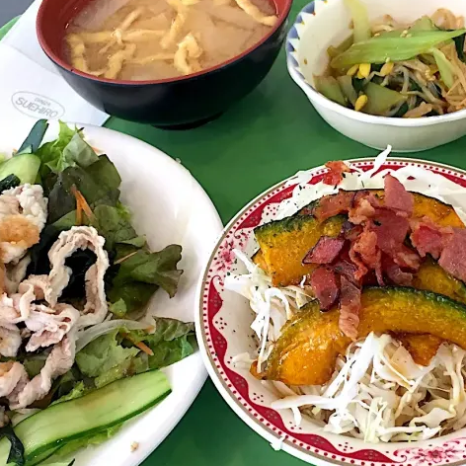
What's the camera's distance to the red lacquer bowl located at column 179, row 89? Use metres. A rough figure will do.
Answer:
About 0.44 m.
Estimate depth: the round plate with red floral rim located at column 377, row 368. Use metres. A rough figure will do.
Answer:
About 0.35 m.
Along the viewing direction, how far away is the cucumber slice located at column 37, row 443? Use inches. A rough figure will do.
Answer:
About 15 in.
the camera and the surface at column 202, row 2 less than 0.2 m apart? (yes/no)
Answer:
No.
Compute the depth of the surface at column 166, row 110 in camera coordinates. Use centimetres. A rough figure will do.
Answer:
About 46 cm.
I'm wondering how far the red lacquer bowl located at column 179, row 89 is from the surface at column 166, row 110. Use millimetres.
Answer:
About 19 mm.
